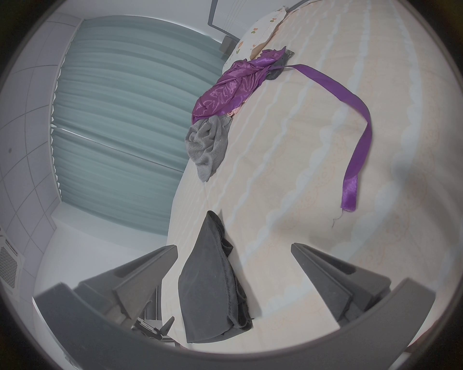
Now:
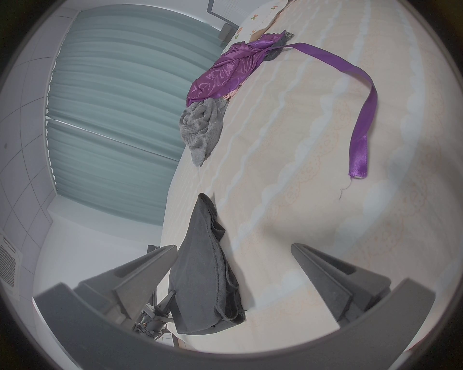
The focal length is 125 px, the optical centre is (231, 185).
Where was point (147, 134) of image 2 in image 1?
[151, 146]
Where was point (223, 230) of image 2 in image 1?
[231, 246]
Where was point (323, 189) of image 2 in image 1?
[319, 217]
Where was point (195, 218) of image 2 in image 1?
[204, 234]
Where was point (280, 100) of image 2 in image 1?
[283, 126]
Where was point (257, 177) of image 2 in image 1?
[262, 200]
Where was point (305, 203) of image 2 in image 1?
[303, 228]
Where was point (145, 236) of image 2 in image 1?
[148, 245]
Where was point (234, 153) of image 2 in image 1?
[239, 174]
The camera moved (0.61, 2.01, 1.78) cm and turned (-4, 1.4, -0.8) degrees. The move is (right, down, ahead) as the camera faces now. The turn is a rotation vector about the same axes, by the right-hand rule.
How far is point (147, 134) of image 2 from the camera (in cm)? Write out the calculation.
Match in image 1: (151, 146)
Lens distortion: too large to triangulate
Depth by eye ≈ 132.3 cm
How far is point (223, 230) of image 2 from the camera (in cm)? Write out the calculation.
Match in image 1: (231, 246)
Lens distortion: small
With the camera's turn undone = (231, 246) rotated by (4, -1.4, 0.8) degrees = (227, 236)
Shift in y = 236 - 230 = 6 px, too small to triangulate
Depth by eye ≈ 18.0 cm
